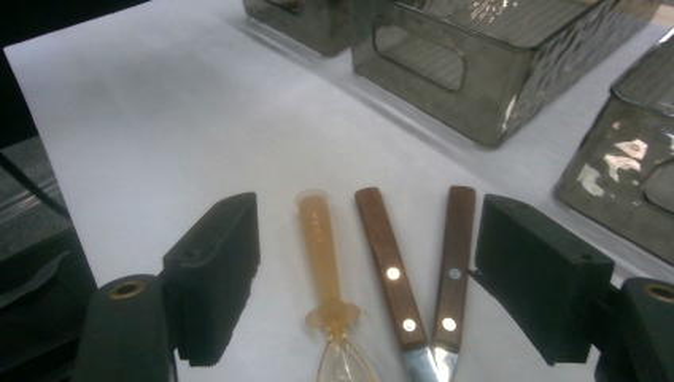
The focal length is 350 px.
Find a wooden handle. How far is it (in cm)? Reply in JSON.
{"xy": [402, 311], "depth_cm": 16.9}
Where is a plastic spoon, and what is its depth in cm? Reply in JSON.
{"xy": [345, 366], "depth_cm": 16.6}
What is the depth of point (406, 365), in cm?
16.4
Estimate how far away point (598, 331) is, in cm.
6.7
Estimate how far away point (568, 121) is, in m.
0.255
